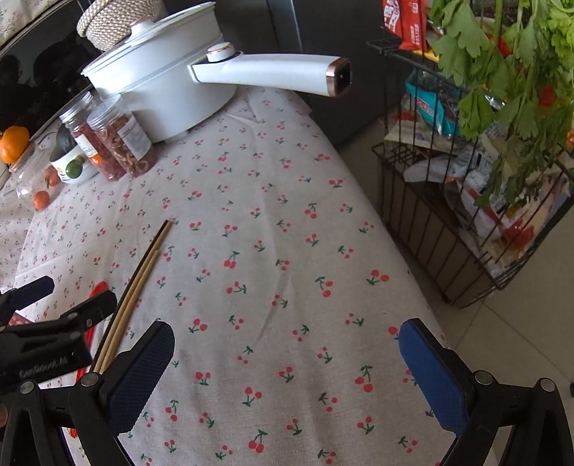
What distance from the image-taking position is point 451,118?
230mm

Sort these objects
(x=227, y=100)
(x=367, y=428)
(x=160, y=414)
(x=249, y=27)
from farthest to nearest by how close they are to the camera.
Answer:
(x=249, y=27)
(x=227, y=100)
(x=160, y=414)
(x=367, y=428)

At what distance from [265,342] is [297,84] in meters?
0.234

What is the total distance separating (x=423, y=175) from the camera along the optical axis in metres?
0.338

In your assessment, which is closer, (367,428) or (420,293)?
(367,428)

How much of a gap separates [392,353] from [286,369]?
0.076 metres

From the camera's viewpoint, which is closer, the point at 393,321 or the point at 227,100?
the point at 393,321

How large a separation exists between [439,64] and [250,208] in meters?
0.212

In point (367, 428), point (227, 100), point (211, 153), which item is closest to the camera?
point (367, 428)

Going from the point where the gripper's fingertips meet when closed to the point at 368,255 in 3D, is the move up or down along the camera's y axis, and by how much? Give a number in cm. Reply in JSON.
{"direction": "up", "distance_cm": 2.5}

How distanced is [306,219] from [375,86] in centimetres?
64.8

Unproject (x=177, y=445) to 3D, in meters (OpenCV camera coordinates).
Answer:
(-0.088, 0.161, 0.149)

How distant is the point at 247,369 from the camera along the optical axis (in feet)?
0.589

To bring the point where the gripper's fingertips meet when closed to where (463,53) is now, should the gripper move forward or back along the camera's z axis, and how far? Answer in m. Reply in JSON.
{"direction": "back", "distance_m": 0.036}

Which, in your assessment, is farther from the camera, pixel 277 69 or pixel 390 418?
pixel 277 69

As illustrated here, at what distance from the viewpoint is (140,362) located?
0.075 m

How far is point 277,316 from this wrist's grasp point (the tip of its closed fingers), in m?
0.073

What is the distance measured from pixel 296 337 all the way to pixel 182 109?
337mm

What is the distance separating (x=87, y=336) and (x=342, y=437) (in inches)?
10.64

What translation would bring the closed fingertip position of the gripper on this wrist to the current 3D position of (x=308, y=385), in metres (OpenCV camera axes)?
(0.013, 0.063, 0.035)

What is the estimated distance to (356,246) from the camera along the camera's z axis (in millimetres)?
216

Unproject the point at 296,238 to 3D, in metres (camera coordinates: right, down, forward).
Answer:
(0.007, -0.002, 0.234)

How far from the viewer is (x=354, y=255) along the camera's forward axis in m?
0.211

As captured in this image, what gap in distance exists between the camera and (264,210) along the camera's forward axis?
0.259 m

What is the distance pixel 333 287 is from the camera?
0.201m

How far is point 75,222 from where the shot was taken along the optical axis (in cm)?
32.5

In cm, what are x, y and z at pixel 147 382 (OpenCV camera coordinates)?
(-5.1, 5.1, 7.7)
